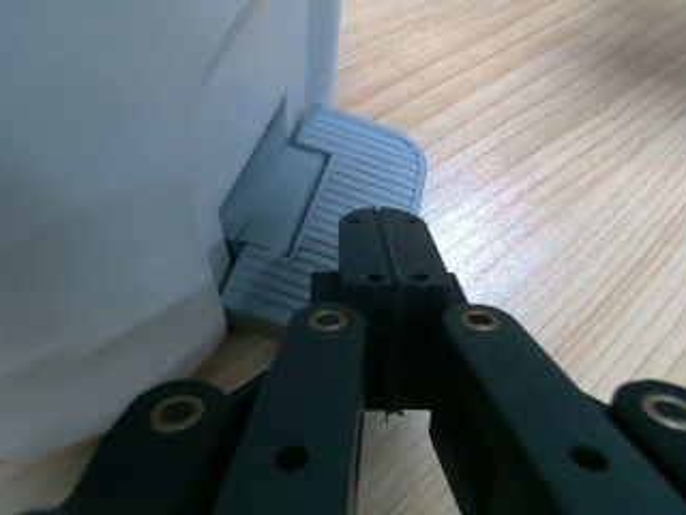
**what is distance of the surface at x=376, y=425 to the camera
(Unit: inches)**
4.2 in.

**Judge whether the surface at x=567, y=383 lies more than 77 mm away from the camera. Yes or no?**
No

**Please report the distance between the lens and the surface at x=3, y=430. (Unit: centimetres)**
That's 8.0 cm.

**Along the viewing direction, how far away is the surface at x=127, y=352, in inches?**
Close to 3.2 in.

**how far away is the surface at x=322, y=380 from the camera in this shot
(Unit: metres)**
Looks like 0.061 m.

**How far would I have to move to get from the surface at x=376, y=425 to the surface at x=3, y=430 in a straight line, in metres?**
About 0.072 m, straight-line.

